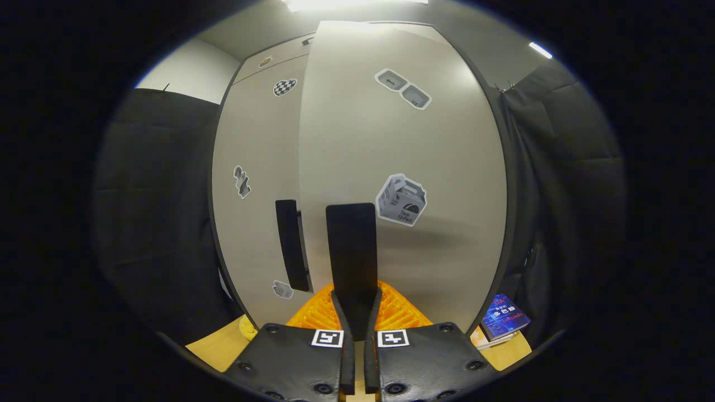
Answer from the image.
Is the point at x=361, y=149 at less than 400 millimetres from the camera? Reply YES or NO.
YES.
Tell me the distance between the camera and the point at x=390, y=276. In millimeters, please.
That's 163 millimetres.
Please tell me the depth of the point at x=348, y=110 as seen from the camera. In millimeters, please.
I'd estimate 150 millimetres.
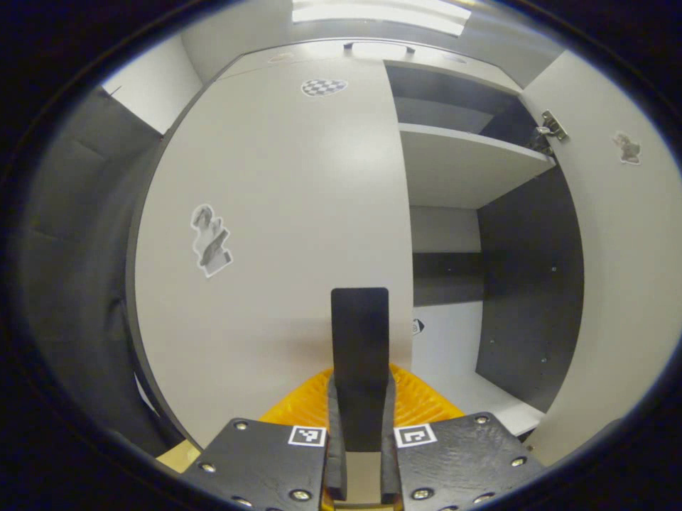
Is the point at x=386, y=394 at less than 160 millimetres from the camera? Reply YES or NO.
YES.
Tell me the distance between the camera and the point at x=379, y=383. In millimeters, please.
That's 95 millimetres.
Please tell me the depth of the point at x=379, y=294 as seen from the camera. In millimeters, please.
I'd estimate 103 millimetres.
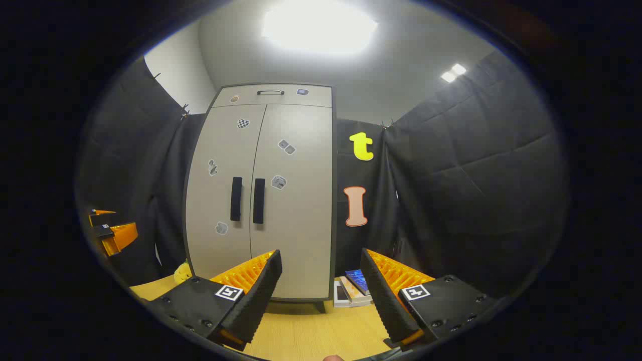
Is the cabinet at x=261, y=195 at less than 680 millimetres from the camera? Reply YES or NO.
YES.
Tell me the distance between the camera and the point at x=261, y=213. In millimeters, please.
That's 428 millimetres.
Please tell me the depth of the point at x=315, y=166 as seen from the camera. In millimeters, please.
I'd estimate 507 millimetres.
